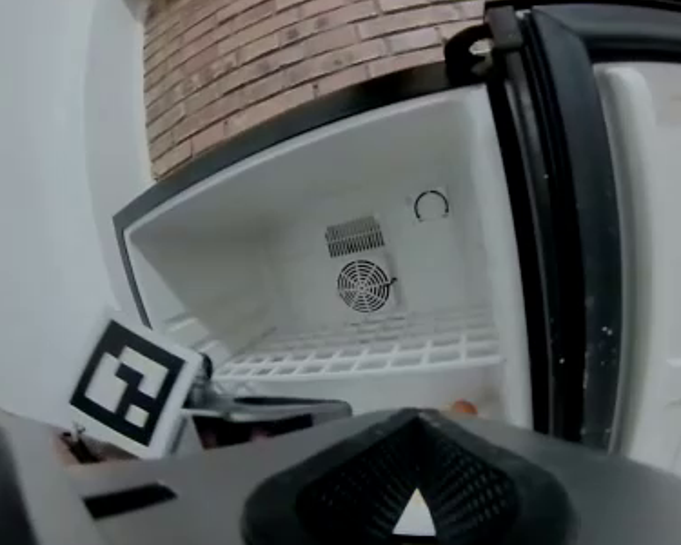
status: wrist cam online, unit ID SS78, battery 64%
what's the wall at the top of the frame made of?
Brick.
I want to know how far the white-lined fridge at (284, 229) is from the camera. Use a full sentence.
Along the camera's viewing axis, the white-lined fridge at (284, 229) is 17.9 inches out.
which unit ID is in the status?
The unit ID is SS78.
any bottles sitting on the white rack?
No, none there.
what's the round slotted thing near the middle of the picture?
A round vent or fan grille.
